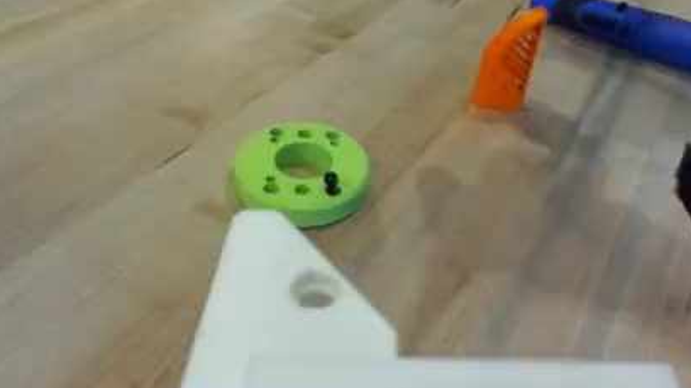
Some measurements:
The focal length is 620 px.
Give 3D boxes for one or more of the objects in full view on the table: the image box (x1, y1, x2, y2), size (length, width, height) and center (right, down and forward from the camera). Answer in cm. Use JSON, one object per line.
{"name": "green plastic disc", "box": [234, 124, 369, 229], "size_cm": [8.4, 8.4, 2.7], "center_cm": [-2.9, -1.3, 41.0]}

